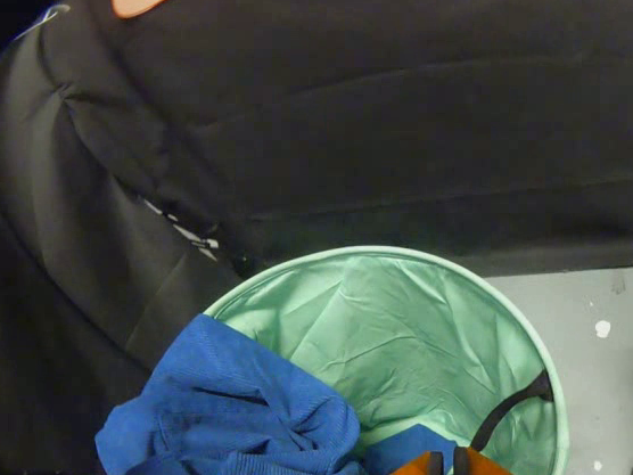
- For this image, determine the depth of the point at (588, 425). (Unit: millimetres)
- 633 millimetres
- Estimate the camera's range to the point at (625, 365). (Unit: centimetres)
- 70.2 centimetres
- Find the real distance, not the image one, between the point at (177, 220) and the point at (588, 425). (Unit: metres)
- 1.348 metres
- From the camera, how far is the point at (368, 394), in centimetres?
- 58.7 centimetres
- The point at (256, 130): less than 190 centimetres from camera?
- yep
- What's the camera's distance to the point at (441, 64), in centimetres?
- 66.8 centimetres
